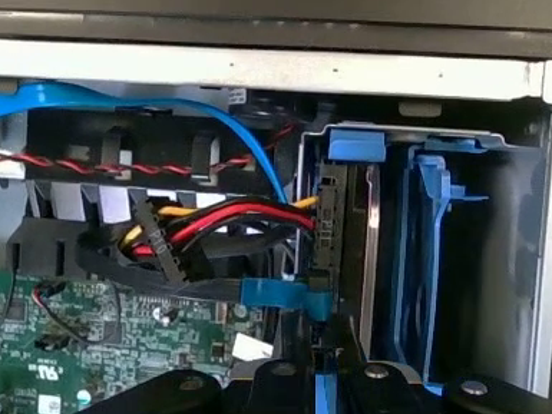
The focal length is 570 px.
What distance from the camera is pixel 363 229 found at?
0.563 feet

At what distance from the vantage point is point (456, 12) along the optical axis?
14.4cm

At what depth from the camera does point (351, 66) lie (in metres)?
0.149

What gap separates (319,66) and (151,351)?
22.4 cm

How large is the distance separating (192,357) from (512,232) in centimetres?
19.5

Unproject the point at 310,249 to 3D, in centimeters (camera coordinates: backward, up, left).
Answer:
(-17.3, -1.3, -1.0)

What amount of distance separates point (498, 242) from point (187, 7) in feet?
0.430

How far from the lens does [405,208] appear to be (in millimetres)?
204

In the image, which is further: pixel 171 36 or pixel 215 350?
pixel 215 350

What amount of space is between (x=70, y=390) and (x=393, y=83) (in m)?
0.272

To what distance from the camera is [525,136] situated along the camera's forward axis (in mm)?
159

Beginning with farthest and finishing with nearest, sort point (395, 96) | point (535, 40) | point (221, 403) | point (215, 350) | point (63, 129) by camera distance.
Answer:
1. point (215, 350)
2. point (63, 129)
3. point (395, 96)
4. point (535, 40)
5. point (221, 403)

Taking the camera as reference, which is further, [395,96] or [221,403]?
[395,96]

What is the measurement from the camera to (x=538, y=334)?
0.508ft

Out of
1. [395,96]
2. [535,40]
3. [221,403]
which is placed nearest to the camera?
[221,403]

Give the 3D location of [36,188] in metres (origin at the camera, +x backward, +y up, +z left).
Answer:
(-0.234, 0.008, 0.100)

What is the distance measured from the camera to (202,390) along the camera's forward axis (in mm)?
103

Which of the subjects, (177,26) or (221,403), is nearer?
(221,403)

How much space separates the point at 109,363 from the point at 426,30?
261 mm

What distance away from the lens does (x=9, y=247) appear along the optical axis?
243 mm

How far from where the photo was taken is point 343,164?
170 mm

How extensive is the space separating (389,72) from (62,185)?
14.8cm

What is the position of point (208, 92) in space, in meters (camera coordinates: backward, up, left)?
(-0.188, 0.039, 0.023)
